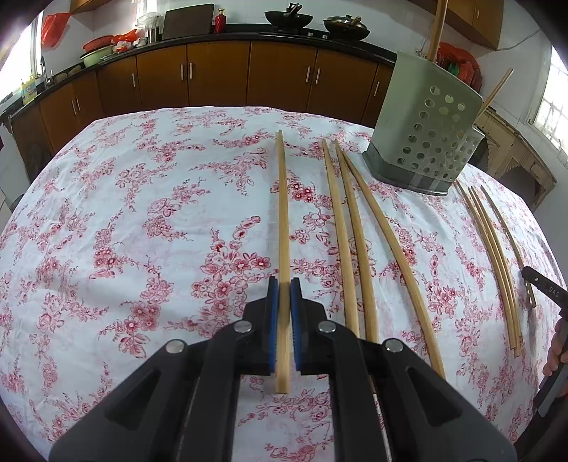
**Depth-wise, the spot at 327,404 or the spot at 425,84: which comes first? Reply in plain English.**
The spot at 327,404 is nearer.

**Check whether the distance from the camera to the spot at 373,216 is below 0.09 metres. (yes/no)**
No

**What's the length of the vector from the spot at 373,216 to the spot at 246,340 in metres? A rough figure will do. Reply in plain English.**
roughly 0.15 metres

